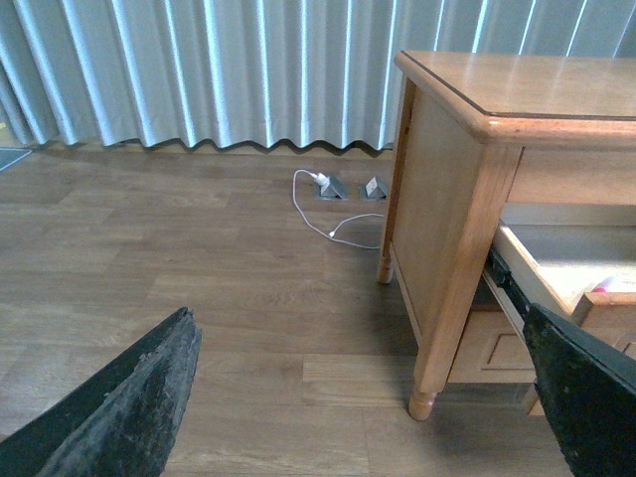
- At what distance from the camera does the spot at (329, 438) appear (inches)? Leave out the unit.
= 25.2
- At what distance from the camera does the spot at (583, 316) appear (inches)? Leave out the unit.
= 12.0
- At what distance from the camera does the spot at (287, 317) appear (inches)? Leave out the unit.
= 34.6
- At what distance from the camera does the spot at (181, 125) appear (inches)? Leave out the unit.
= 64.5
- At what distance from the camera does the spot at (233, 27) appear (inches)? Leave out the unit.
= 56.6
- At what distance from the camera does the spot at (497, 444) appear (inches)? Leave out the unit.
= 24.7
